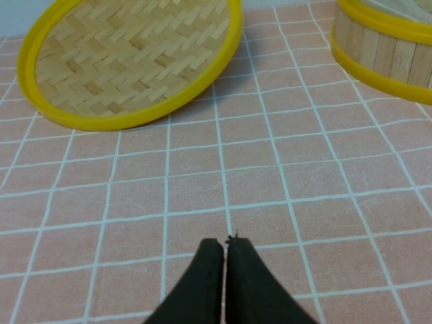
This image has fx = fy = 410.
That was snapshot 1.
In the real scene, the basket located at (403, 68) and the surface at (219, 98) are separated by 17.7 centimetres, point to point.
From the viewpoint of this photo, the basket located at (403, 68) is 38.1 centimetres away.
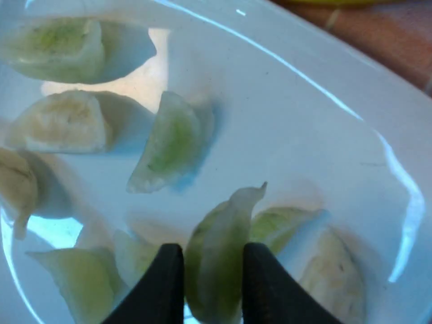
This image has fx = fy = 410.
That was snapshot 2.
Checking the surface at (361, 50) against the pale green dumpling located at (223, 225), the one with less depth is the pale green dumpling located at (223, 225).
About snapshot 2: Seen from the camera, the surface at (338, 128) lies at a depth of 17.5 centimetres.
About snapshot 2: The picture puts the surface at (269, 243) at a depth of 17.7 centimetres.
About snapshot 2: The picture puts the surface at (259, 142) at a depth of 18.6 centimetres.
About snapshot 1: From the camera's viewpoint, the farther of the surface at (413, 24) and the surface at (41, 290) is the surface at (413, 24).
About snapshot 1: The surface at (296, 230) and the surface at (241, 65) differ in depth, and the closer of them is the surface at (296, 230).
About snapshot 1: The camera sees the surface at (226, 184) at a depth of 32.9 centimetres.
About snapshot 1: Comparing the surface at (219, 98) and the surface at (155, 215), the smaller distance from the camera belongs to the surface at (155, 215).
